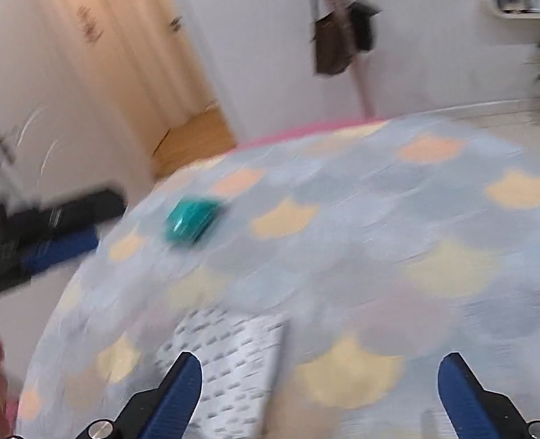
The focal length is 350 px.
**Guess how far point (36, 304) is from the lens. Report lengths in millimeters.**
I'd say 1284 mm.

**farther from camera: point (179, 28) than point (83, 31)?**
Yes

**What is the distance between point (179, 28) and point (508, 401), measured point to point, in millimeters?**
About 3442 mm.

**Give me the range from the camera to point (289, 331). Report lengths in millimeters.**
That's 218 mm.

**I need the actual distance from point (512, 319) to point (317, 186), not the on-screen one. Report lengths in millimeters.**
About 202 mm.

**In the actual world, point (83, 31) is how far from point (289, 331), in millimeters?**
Around 2887 mm, point to point.

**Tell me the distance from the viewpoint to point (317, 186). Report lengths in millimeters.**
Depth: 315 mm.

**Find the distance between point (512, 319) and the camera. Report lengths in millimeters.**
157 mm or so.

